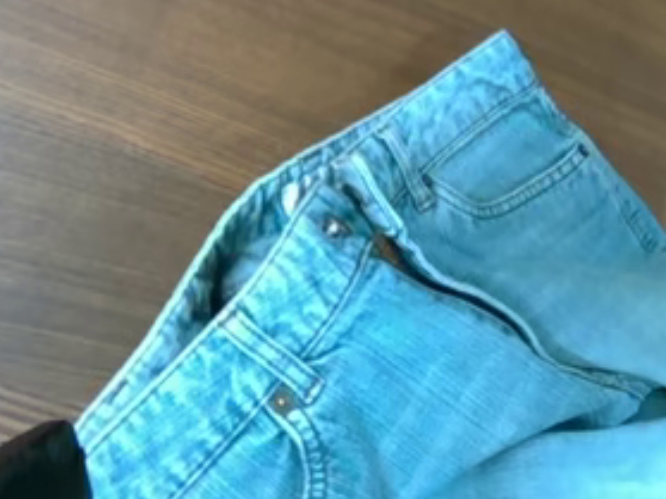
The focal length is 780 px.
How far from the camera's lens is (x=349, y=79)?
0.45m

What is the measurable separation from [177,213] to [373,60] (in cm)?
14.4

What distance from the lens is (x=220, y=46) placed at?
1.415ft

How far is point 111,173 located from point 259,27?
0.375 ft

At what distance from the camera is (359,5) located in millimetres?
458

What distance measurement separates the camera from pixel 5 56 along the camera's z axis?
0.40 metres

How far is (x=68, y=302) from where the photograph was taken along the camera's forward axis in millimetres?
390

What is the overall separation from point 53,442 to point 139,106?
338mm

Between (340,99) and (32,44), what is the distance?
0.16m

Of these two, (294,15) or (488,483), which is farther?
(294,15)

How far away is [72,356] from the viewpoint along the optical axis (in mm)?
386

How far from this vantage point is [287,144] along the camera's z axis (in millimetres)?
430

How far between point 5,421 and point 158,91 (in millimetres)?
171

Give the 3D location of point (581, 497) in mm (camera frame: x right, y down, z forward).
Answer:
(121, 122, 373)

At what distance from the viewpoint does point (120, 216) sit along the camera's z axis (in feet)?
1.32

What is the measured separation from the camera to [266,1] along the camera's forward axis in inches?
17.42

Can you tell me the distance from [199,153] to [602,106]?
0.26m

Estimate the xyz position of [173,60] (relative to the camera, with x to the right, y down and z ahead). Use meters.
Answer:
(-0.083, -0.100, 0.423)

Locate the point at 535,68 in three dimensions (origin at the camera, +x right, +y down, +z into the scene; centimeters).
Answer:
(13.1, -11.8, 48.5)
